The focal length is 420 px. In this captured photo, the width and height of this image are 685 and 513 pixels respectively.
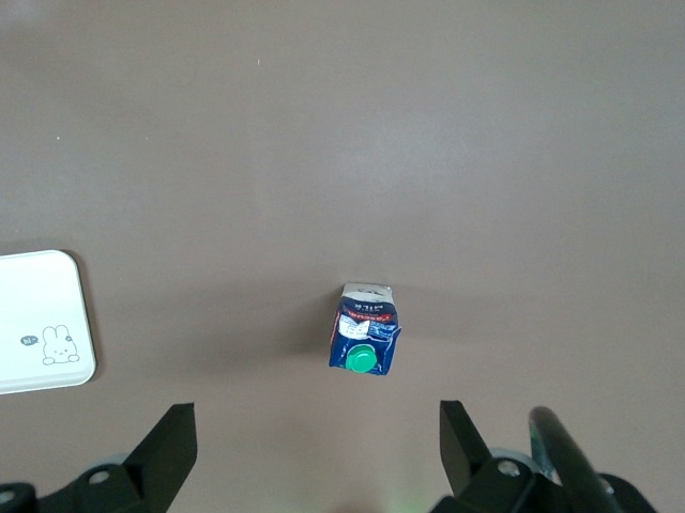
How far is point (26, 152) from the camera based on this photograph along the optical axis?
0.623 meters

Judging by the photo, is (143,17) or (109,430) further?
(109,430)

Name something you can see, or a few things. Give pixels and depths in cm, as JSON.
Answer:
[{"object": "milk", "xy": [364, 340], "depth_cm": 45.3}, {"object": "tray", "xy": [37, 322], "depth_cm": 65.0}]

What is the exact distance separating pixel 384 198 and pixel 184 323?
0.372 m

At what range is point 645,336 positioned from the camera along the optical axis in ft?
2.161

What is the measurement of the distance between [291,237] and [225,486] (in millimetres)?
438

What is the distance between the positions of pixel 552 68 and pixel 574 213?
0.218 meters

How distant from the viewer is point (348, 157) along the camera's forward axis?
2.048ft

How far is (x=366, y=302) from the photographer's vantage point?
53.0cm

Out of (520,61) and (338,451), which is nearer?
(520,61)

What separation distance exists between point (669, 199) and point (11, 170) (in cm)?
101.0

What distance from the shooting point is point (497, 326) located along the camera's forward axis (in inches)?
25.87

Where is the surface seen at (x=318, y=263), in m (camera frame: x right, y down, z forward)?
(-0.041, 0.008, 0.645)

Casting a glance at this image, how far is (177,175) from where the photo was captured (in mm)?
628

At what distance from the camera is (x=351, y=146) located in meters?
0.622

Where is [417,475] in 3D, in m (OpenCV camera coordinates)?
(0.122, 0.364, 0.690)

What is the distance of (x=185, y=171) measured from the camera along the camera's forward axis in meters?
0.627

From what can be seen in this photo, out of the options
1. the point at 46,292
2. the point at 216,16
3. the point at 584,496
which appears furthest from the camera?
the point at 46,292
